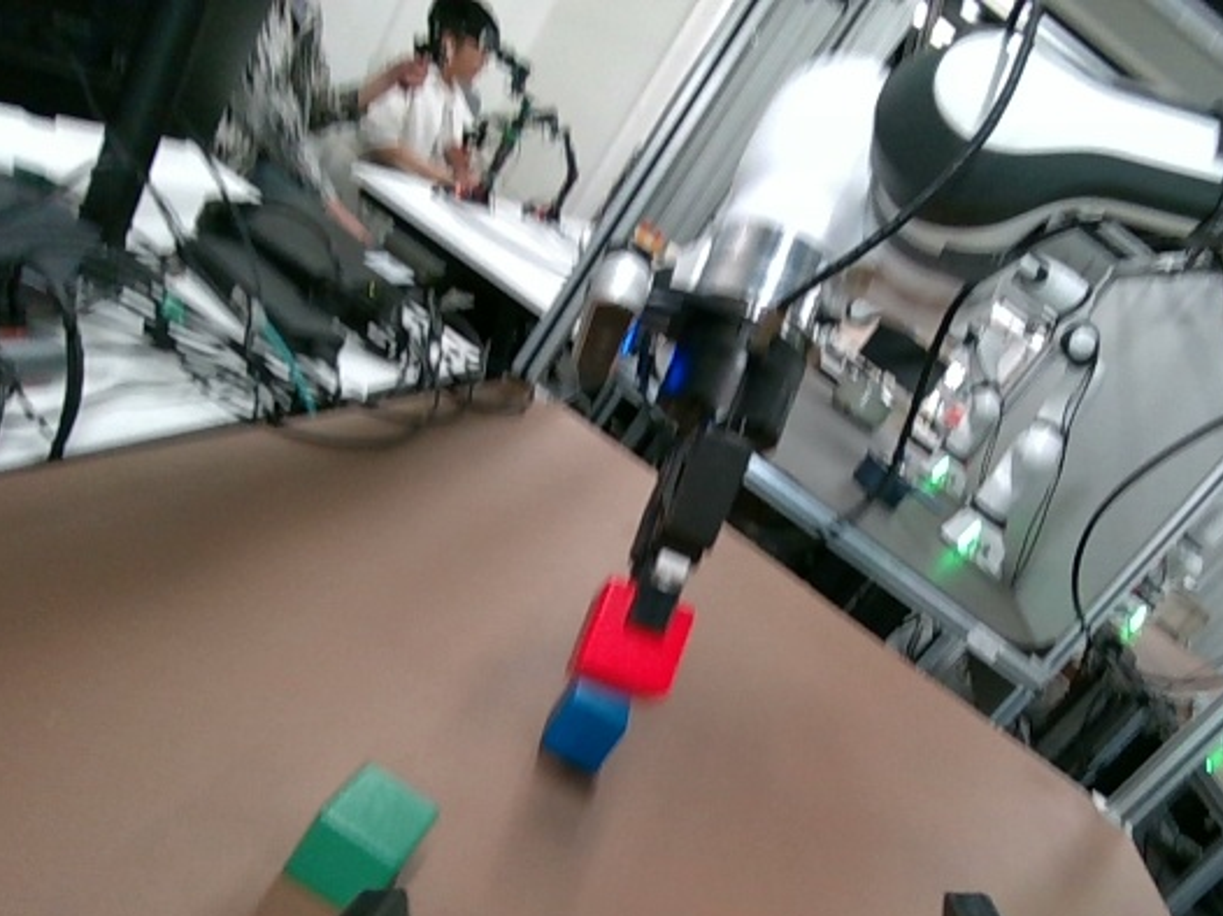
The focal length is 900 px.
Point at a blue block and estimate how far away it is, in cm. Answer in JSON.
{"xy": [587, 721], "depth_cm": 69.0}
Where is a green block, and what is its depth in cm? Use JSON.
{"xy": [370, 826], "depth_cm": 48.0}
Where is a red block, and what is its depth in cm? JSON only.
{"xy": [624, 656], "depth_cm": 64.3}
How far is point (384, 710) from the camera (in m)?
0.625
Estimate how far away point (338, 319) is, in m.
1.103
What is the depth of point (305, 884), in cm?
47.5
